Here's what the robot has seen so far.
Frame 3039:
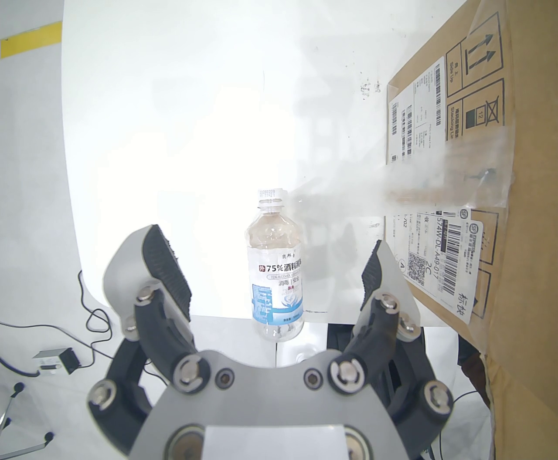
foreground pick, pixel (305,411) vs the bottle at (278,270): pixel (305,411)
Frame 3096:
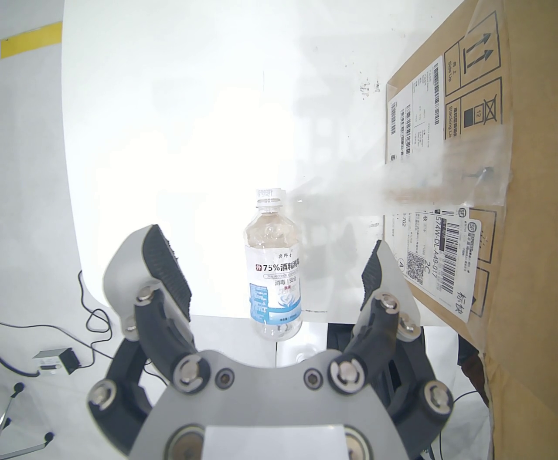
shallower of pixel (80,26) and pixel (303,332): pixel (80,26)
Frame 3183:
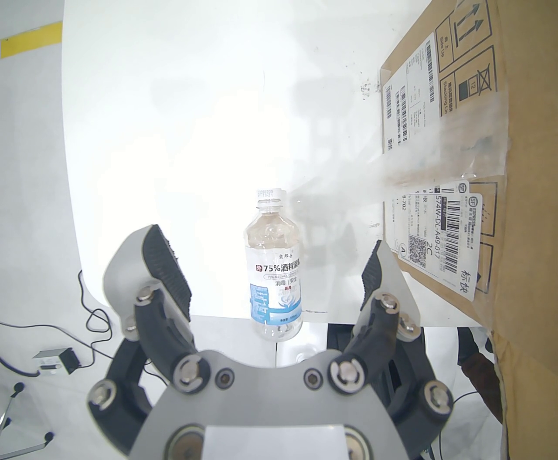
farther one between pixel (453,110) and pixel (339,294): pixel (339,294)
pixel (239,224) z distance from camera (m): 0.28
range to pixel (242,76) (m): 0.25
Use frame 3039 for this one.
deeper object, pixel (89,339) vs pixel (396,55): pixel (89,339)
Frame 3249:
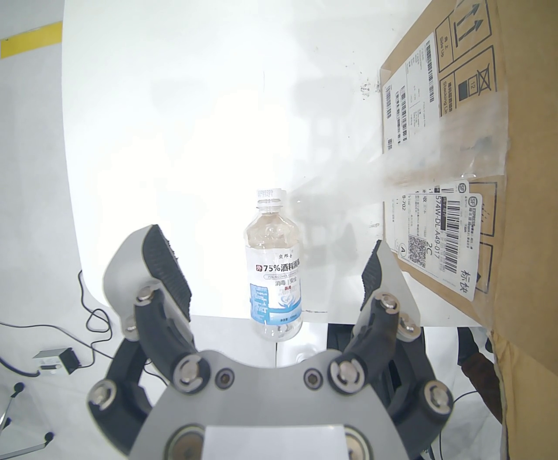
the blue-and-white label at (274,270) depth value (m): 0.23
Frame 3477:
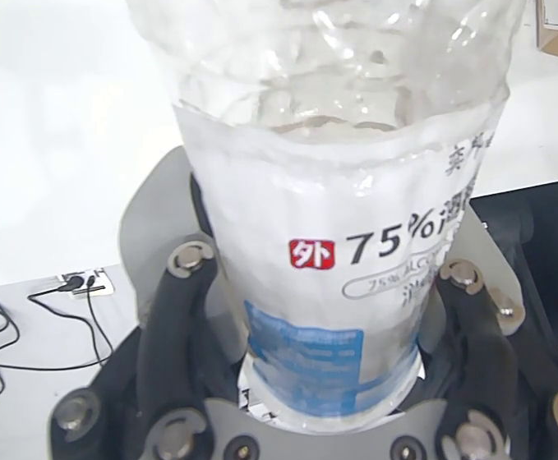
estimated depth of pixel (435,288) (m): 0.10
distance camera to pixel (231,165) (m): 0.07
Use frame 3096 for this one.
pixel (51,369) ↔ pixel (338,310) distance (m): 1.66
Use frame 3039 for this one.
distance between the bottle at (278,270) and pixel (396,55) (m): 0.29
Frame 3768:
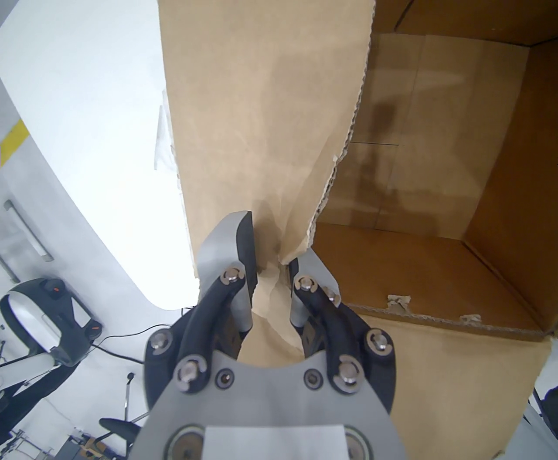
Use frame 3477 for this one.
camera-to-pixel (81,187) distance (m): 0.27
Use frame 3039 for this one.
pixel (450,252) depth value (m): 0.15
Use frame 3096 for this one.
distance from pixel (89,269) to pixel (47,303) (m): 1.23
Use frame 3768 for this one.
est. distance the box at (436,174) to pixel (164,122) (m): 0.38
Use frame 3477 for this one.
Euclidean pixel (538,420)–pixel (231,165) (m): 0.07
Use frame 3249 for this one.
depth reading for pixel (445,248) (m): 0.16
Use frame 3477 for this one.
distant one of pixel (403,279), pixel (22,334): pixel (22,334)
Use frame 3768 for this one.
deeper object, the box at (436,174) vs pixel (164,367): box at (436,174)
